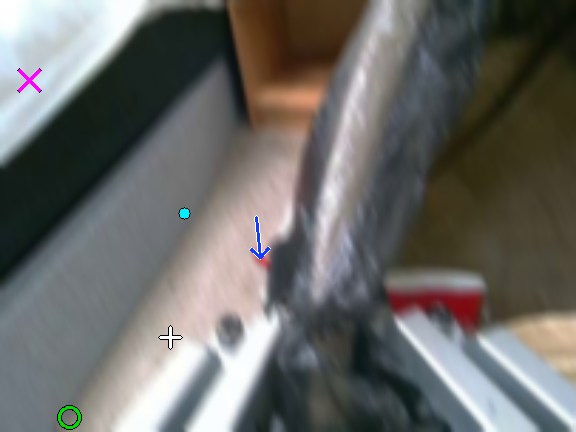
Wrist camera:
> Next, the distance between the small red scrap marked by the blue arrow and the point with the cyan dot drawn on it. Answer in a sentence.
Straight-line distance, the small red scrap marked by the blue arrow to the point with the cyan dot drawn on it: 21.9 cm.
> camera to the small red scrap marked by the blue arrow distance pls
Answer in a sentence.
The picture puts the small red scrap marked by the blue arrow at a depth of 66.9 cm.
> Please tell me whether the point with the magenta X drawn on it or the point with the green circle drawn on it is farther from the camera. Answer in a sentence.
Between the point with the magenta X drawn on it and the point with the green circle drawn on it, the one lying at greater depth is the point with the green circle drawn on it.
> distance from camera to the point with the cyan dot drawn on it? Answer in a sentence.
Seen from the camera, the point with the cyan dot drawn on it lies at a depth of 74.8 cm.
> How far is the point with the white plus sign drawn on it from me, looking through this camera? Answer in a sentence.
The depth of the point with the white plus sign drawn on it is 60.2 cm.
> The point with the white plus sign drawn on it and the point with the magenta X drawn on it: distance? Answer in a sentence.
The vector from the point with the white plus sign drawn on it to the point with the magenta X drawn on it has a length of 38.5 cm.
